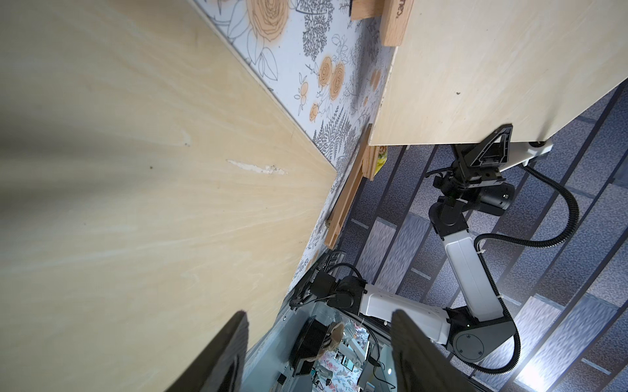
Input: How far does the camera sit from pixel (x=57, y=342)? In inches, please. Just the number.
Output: 3.6
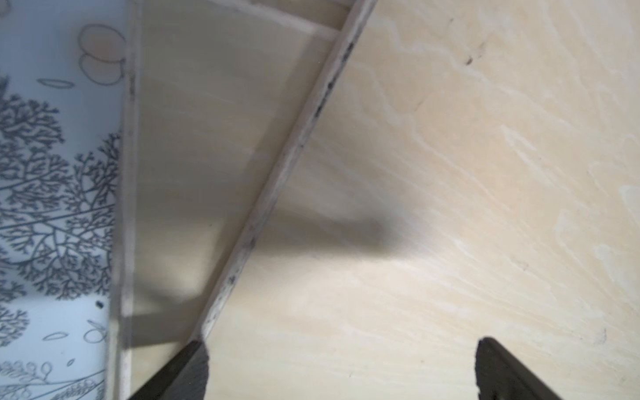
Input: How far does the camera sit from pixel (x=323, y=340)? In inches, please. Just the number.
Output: 4.8
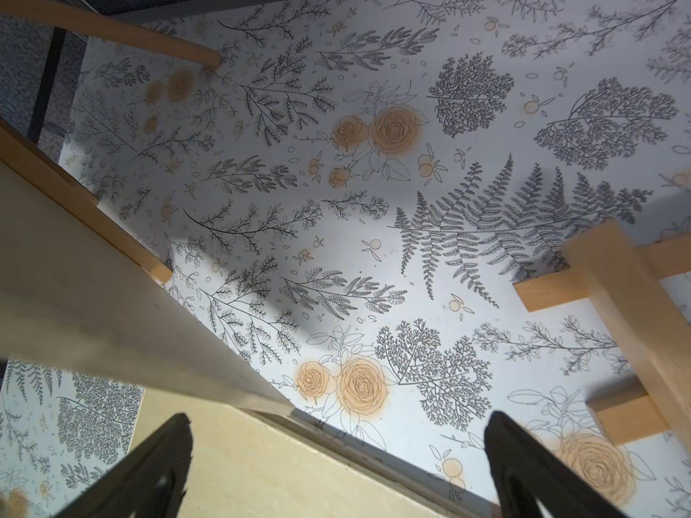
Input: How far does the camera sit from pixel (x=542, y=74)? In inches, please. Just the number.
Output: 8.7
